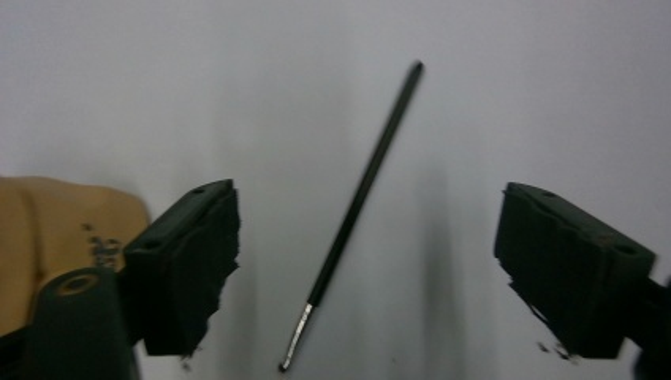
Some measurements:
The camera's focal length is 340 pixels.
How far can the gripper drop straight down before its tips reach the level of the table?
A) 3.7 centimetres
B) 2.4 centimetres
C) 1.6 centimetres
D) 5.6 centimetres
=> A
